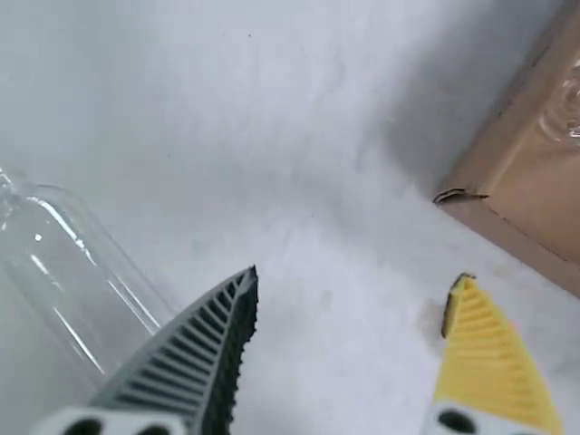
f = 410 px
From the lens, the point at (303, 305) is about 17.5 centimeters away.
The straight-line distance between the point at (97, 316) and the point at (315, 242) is 10.0 centimeters.
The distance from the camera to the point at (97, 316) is 17.9 centimeters.
